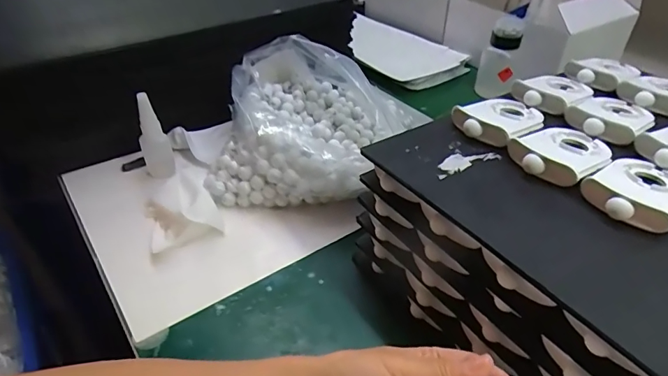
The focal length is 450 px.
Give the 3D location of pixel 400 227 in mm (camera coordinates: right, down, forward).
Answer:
(56, 33, 380)

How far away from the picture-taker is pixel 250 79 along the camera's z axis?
0.57 metres

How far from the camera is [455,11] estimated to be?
0.85 meters

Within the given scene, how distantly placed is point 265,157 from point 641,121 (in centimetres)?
35.7

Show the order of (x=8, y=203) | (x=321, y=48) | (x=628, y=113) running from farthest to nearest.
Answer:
(x=8, y=203) → (x=321, y=48) → (x=628, y=113)

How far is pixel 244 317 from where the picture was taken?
1.302 ft

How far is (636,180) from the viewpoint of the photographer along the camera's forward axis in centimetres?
33.2

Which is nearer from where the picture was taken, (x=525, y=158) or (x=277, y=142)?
(x=525, y=158)

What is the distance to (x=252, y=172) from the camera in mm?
489

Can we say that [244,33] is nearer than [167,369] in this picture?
No

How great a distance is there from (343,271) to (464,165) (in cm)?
16.1

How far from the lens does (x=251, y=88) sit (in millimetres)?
559

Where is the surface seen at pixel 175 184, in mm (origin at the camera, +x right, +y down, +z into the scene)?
(-171, -4, 488)

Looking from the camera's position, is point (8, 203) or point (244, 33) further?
point (8, 203)

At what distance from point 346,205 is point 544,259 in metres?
0.26

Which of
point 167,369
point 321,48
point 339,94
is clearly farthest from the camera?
point 339,94

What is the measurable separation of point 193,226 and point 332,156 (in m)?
0.15

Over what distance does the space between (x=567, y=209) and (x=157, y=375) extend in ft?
1.01

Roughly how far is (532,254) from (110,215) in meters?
0.48

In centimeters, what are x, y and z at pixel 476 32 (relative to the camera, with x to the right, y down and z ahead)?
(28.3, -30.8, 89.8)

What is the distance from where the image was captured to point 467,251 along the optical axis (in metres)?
0.33

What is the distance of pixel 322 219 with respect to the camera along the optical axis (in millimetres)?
506

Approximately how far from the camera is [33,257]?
983mm
